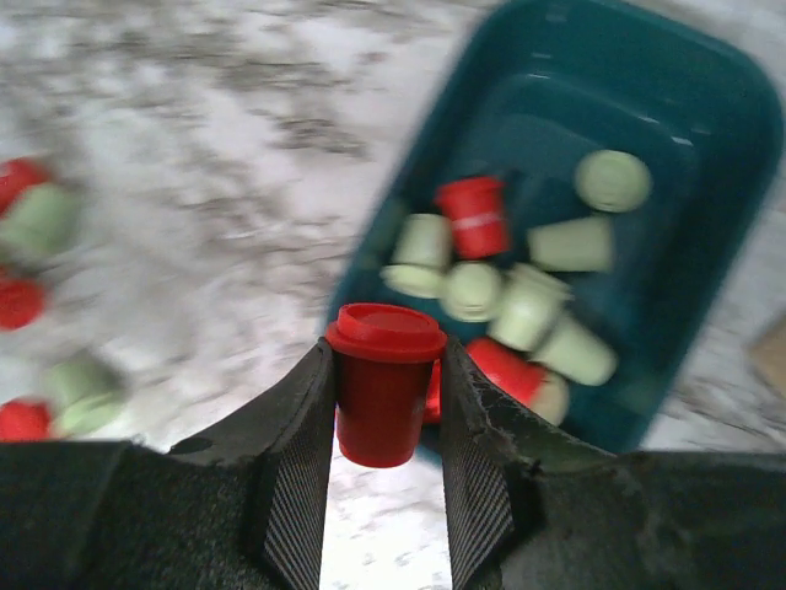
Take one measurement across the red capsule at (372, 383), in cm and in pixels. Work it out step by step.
True size ≈ 4.8 cm
Edge pixels: (351, 460), (395, 306)
Size in pixels = √((395 − 351)² + (460 − 306)²) = 160 px
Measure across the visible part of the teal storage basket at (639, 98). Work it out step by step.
True size ≈ 15.9 cm
Edge pixels: (422, 129), (721, 280)
Size in pixels = √((721 − 422)² + (280 − 129)²) = 335 px
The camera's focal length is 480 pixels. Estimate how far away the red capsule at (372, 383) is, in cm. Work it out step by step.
Distance = focal length × true size ÷ size in pixels = 480 × 4.8 ÷ 160 = 14.4 cm
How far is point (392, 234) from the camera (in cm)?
27.0
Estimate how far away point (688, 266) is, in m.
0.251
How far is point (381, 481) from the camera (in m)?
0.298
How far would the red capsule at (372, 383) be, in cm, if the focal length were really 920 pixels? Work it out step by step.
Distance = focal length × true size ÷ size in pixels = 920 × 4.8 ÷ 160 = 27.6 cm
